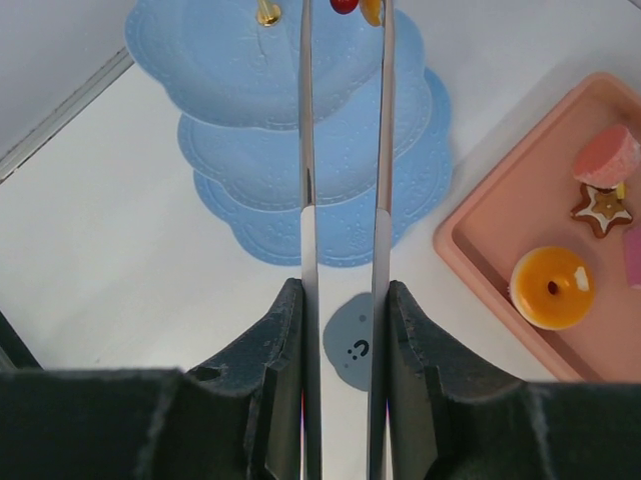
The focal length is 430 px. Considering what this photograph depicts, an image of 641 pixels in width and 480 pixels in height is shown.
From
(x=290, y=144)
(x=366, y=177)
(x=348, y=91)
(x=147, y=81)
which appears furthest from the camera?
(x=147, y=81)

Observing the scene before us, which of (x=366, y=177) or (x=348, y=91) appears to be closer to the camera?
(x=348, y=91)

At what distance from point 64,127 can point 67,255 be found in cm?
14.7

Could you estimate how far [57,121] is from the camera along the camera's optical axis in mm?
531

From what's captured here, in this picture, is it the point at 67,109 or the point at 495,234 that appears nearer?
the point at 495,234

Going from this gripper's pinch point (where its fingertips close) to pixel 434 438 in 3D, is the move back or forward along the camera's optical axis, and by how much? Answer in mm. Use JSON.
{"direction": "back", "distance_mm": 95}

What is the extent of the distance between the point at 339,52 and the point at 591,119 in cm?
28.8

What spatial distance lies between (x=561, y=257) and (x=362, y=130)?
7.73 inches

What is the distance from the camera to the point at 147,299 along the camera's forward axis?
0.456m

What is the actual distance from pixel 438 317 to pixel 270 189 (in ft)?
0.658

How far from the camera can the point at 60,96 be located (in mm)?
549

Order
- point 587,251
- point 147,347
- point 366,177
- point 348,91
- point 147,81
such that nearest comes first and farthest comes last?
point 348,91
point 366,177
point 587,251
point 147,347
point 147,81

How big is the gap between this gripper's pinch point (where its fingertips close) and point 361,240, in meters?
0.269

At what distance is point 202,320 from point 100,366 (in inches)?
4.54

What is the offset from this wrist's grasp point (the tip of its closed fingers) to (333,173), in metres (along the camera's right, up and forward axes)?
(-0.001, 0.067, 0.178)

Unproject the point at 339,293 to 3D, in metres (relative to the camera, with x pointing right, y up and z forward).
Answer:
(0.019, -0.052, 0.423)

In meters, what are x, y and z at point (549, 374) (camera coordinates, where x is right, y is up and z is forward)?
(0.211, -0.124, 0.379)

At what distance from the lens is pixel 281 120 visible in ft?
0.773

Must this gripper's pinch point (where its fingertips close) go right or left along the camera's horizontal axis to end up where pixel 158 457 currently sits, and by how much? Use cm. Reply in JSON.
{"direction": "left", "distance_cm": 2.3}

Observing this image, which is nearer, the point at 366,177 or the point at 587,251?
the point at 366,177

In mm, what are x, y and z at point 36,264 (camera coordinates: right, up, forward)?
(-301, -26, 483)

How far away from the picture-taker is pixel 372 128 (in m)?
0.333

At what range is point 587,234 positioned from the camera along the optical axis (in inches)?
14.78

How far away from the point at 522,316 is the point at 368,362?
14.6cm

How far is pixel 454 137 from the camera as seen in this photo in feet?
1.402

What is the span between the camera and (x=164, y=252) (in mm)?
460

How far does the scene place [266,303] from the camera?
0.434 metres
